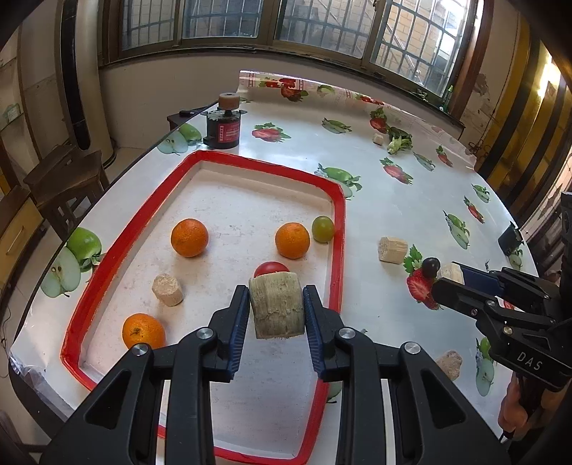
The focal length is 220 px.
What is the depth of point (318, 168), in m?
0.339
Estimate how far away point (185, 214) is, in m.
0.236
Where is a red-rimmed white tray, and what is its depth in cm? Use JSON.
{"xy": [267, 415], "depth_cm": 12.5}
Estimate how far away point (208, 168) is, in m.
0.290
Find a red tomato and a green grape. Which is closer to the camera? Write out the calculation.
Red tomato: at (263, 267), depth ≈ 18.1 cm
Green grape: at (322, 226), depth ≈ 22.6 cm
Depths: 18.1 < 22.6
Closer: red tomato
